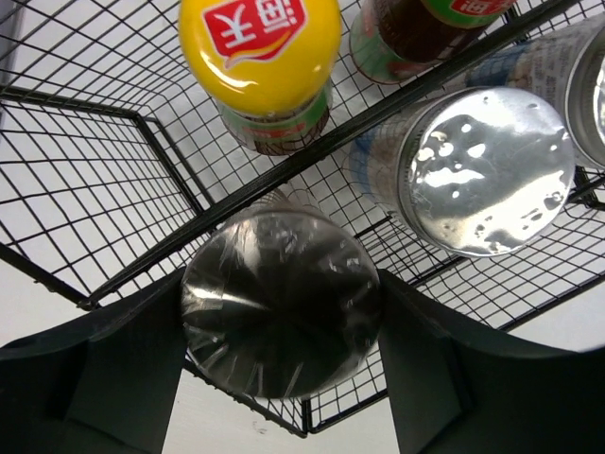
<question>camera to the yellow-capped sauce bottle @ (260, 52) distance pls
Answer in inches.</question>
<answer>Approximately 2.8 in.</answer>
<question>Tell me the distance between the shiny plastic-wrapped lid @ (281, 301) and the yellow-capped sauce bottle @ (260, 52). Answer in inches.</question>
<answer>I get 2.7 in.</answer>
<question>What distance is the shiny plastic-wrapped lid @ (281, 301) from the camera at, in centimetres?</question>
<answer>11.2 cm or so.</answer>
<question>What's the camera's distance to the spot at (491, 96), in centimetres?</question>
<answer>Estimated at 11.2 cm.</answer>
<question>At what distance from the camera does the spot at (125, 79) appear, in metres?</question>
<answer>It's roughly 0.278 m from the lens.</answer>
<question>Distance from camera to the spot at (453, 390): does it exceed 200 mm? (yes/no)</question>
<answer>no</answer>
